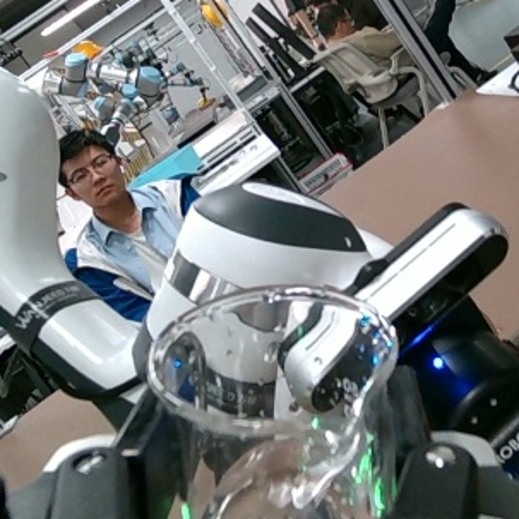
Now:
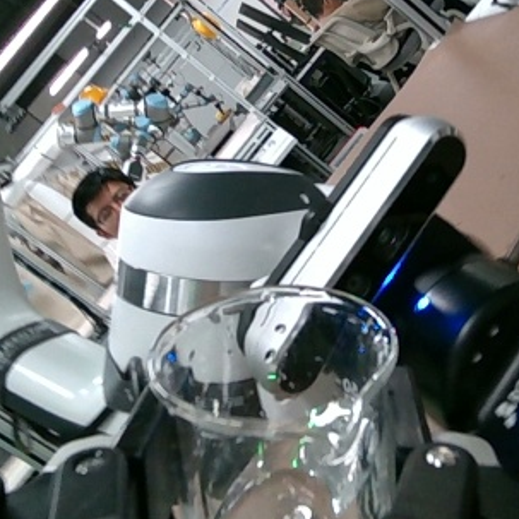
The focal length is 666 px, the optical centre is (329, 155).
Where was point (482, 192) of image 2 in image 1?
hidden
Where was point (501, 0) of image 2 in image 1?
[518, 85]
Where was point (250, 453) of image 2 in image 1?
moved
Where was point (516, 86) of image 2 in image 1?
[518, 173]
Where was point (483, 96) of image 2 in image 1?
[484, 172]
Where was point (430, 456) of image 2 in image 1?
on the gripper
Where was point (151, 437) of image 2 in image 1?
on the gripper
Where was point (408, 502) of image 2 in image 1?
on the gripper
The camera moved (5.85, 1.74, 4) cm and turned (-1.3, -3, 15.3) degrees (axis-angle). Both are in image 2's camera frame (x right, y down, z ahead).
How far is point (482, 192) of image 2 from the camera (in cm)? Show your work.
Same point in image 1: hidden, so can't triangulate
Depth: about 70.7 cm
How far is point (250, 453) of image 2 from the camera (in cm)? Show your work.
Same point in image 1: it moved, so can't triangulate
Depth: about 12.9 cm
